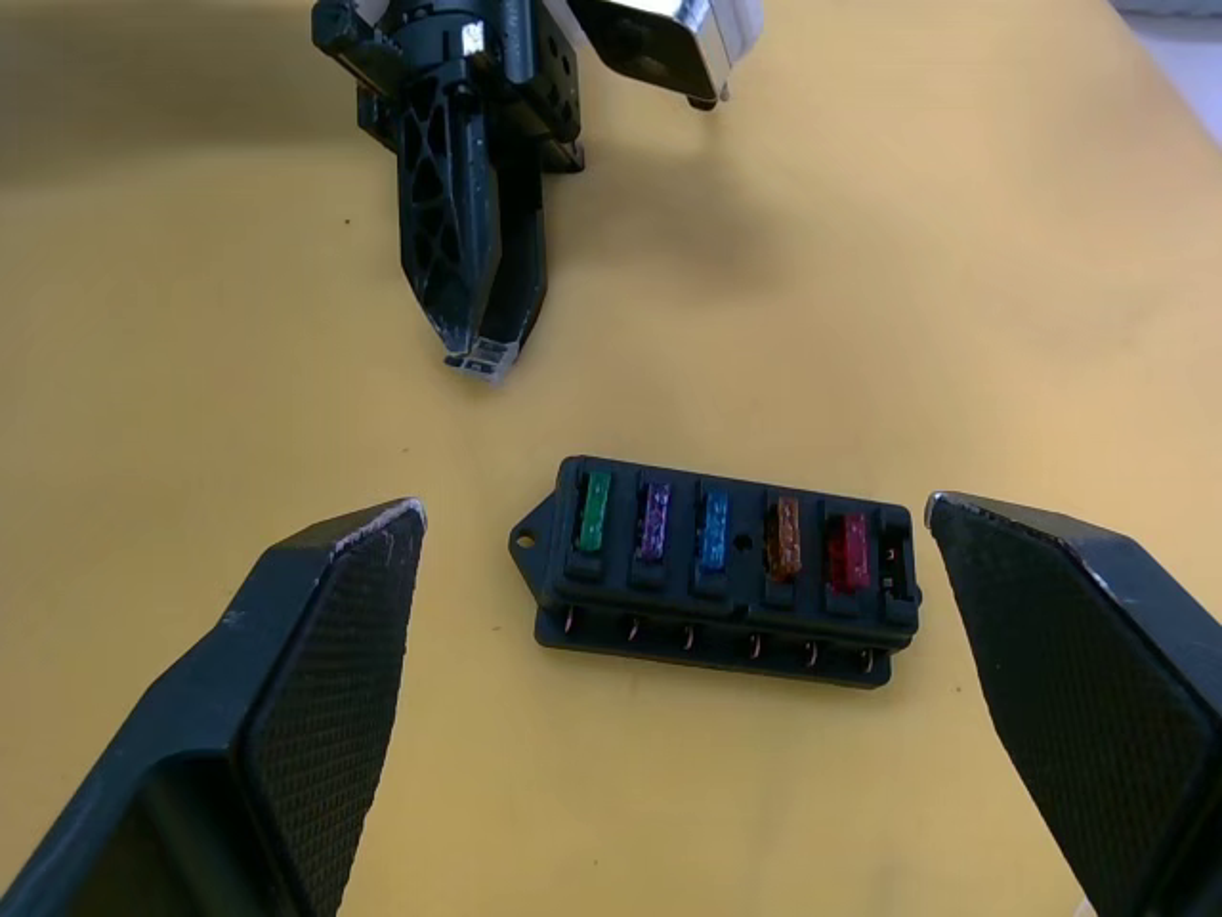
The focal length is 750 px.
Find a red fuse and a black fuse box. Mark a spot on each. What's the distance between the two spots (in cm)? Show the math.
Red fuse: at (783, 533), depth ≈ 17.2 cm
Black fuse box: at (663, 564), depth ≈ 16.6 cm
Offset in the image plane ≈ 2.9 cm
Depth offset = 17.2 − 16.6 = 0.6 cm
Straight-line distance = √(offset in the image plane² + depth offset²) = √(2.9² + 0.6²) = 3.0 cm
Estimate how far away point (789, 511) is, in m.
0.175
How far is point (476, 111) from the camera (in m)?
0.192
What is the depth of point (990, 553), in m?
0.089
